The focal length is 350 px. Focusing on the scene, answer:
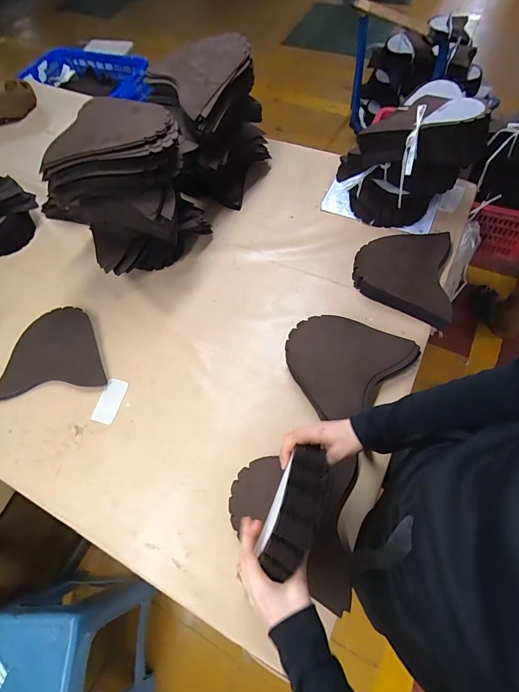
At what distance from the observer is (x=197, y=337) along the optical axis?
2.699ft

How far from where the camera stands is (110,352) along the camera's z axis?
32.02 inches

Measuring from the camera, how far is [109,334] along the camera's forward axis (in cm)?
83.2

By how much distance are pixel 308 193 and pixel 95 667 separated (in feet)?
5.10

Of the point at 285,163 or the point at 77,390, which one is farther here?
the point at 285,163

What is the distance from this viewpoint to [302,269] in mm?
885

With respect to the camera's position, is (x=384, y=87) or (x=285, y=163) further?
(x=384, y=87)

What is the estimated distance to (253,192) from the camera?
3.311ft

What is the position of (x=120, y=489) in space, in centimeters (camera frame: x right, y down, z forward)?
(-27.2, 28.0, 68.5)

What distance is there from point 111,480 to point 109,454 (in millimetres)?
51

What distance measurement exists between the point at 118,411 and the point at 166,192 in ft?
1.55

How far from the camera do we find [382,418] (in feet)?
1.67

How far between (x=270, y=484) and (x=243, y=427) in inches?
4.93

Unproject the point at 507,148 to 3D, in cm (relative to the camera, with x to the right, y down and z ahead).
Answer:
(61.8, -49.4, 87.5)

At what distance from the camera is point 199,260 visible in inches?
35.88

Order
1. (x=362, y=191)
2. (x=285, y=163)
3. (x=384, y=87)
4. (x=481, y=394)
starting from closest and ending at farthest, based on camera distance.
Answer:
(x=481, y=394), (x=362, y=191), (x=285, y=163), (x=384, y=87)

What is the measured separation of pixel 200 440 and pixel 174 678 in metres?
0.93

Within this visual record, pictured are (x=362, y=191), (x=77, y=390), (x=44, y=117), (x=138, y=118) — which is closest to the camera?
(x=138, y=118)

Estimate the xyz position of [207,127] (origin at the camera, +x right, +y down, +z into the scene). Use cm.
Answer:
(-11.8, -49.6, 79.5)

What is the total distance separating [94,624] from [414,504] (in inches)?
35.46

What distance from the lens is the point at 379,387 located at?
2.398ft

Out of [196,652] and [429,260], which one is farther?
[196,652]

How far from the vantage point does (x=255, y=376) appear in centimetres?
76.0
